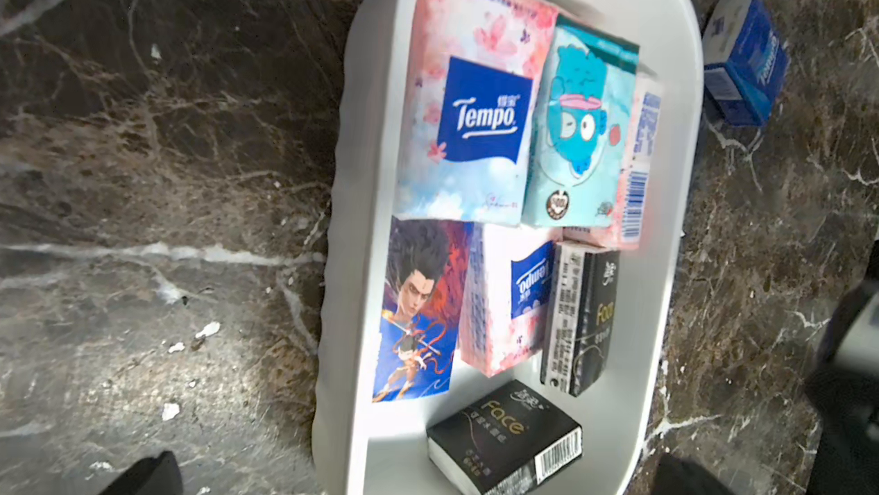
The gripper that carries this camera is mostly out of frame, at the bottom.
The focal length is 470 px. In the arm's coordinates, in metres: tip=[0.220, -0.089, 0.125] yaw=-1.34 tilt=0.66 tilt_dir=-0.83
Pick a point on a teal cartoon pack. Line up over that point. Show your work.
Teal cartoon pack: pixel (585, 103)
Going straight down, the gripper lands at: (270, 312)
Error right in the picture ≈ 0.099 m
Error up in the picture ≈ 0.075 m
Picture right, in the arm's axes = (cos(yaw), sin(yaw)) = (cos(-1.34), sin(-1.34)) = (0.229, -0.973)
Picture up, in the arm's axes = (-sin(yaw), cos(yaw)) = (0.973, 0.229)
Move = error right × picture right + error up × picture up = 0.099 × (0.229, -0.973) + 0.075 × (0.973, 0.229) = (0.096, -0.079) m
New position = tip + move = (0.220, -0.089) + (0.096, -0.079) = (0.316, -0.168) m
Distance to move = √(0.096² + (-0.079)²) = 0.124 m
Already lined up (within 0.02 m)? 0.124 ≥ 0.02, so no
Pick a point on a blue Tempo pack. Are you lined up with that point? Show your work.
Blue Tempo pack: pixel (746, 60)
Going straight down, the gripper lands at: (270, 312)
Error right in the picture ≈ 0.300 m
Error up in the picture ≈ 0.108 m
Picture right, in the arm's axes = (cos(yaw), sin(yaw)) = (cos(-1.34), sin(-1.34)) = (0.229, -0.973)
Picture up, in the arm's axes = (-sin(yaw), cos(yaw)) = (0.973, 0.229)
Move = error right × picture right + error up × picture up = 0.300 × (0.229, -0.973) + 0.108 × (0.973, 0.229) = (0.174, -0.267) m
New position = tip + move = (0.220, -0.089) + (0.174, -0.267) = (0.394, -0.356) m
Distance to move = √(0.174² + (-0.267)²) = 0.319 m
Lined up (within 0.02 m)? 0.319 ≥ 0.02, so no
